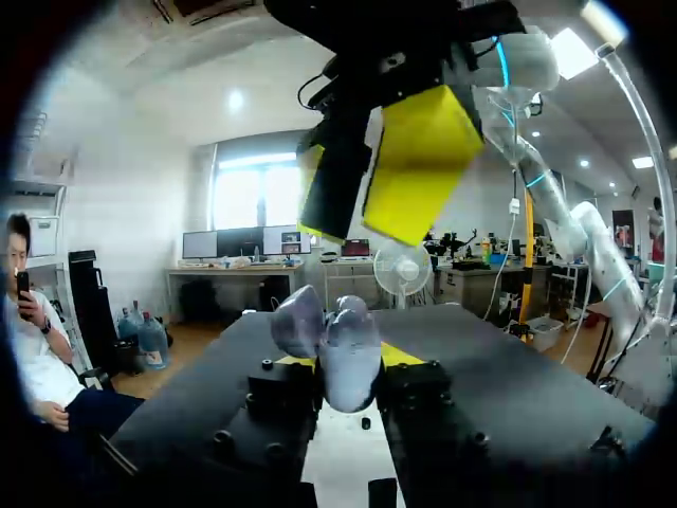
> I need to know: is point (x=225, y=237) nearer the camera than the case @ (x=345, y=345) is? Answer yes or no.
No
> Camera-to-point (x=331, y=285) range?
Approximately 243 centimetres
> Please compare point (x=520, y=225) and point (x=180, y=313) and say which is nearer to the camera.
Point (x=180, y=313)
> From where this photo was taken, how far away is point (x=299, y=242)?
Approximately 246 centimetres
> In this photo, does point (x=347, y=290) lie less than 100 centimetres from the point the shot was taken from? Answer yes or no.
No
> Estimate the camera's range to point (x=248, y=214).
Approximately 276 centimetres
> Can you estimate how far point (x=299, y=242) is from the case @ (x=345, y=345)?
Approximately 246 centimetres
